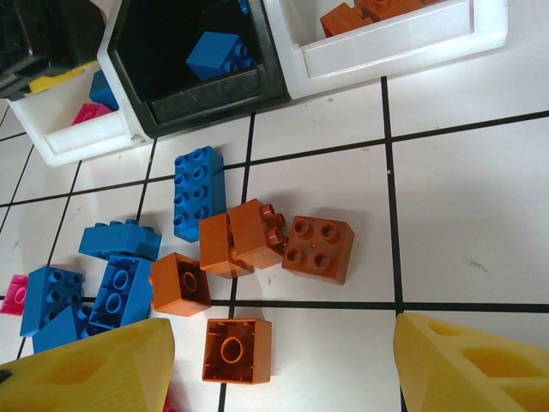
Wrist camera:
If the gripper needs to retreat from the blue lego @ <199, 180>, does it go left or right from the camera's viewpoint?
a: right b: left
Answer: a
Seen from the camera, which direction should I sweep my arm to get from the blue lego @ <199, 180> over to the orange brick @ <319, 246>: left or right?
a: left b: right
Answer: b
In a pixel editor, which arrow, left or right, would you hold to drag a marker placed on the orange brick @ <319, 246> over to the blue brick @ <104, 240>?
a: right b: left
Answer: b
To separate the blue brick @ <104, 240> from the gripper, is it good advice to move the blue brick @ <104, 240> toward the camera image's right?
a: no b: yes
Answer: a
